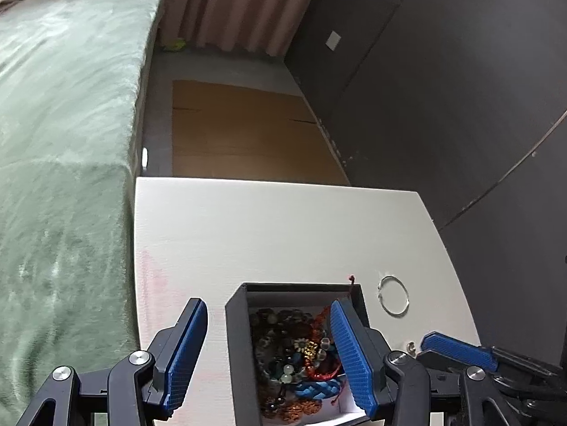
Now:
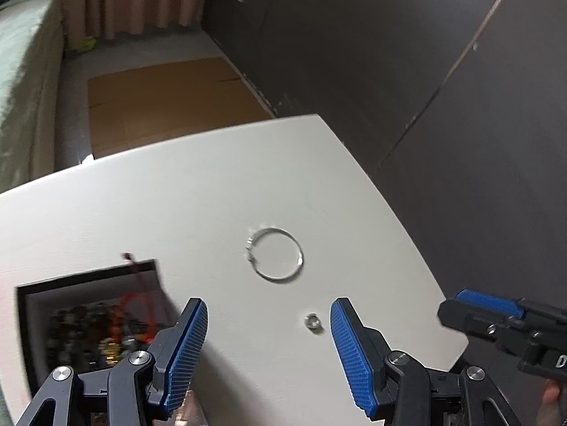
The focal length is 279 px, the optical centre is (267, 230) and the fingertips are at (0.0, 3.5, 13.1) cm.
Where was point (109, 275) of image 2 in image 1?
[326, 290]
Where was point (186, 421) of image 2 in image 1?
[338, 409]
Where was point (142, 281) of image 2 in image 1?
[344, 298]
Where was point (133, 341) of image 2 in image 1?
[329, 343]
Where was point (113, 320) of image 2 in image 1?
[313, 325]
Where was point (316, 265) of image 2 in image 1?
[416, 309]
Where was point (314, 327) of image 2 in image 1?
[412, 351]
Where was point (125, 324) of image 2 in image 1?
[322, 329]
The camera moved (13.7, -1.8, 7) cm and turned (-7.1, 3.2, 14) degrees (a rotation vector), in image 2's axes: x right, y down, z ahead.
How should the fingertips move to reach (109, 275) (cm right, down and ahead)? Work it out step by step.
Same point in image 1: (326, 290)
Lens distortion: too large to triangulate
Depth ≈ 15.1 cm
Right of the camera ≈ -9.7 cm
Down from the camera ≈ 2.8 cm
Offset = (right, down, depth) - fingertips = (-9.7, 2.8, 15.1) - (0.0, 3.5, 13.1) = (-9.7, -0.7, 2.0) cm
Between the fingers? no
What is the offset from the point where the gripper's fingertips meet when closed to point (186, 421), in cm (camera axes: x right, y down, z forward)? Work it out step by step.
Same point in image 1: (338, 409)
Lens distortion: too large to triangulate
Depth ≈ 15.2 cm
Right of the camera ≈ -5.5 cm
Down from the camera ≈ 13.0 cm
Offset = (right, down, depth) - fingertips = (-5.5, 13.0, 15.2) - (0.0, 3.5, 13.1) = (-5.5, 9.5, 2.1) cm
Between the fingers? no
